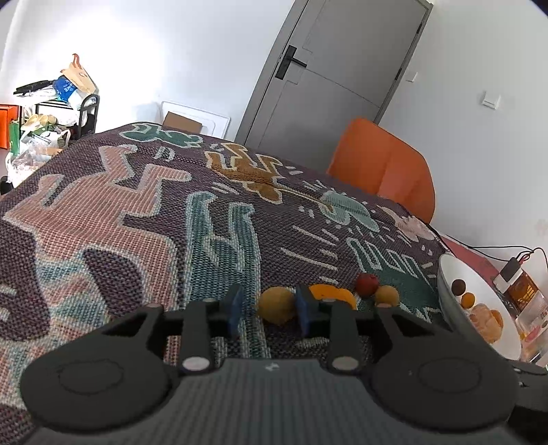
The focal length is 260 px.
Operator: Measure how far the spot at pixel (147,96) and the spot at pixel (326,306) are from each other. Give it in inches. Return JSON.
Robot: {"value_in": 68}
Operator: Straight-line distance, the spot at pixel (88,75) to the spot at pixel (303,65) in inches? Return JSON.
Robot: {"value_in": 56}
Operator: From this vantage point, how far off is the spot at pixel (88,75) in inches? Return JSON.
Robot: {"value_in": 43}
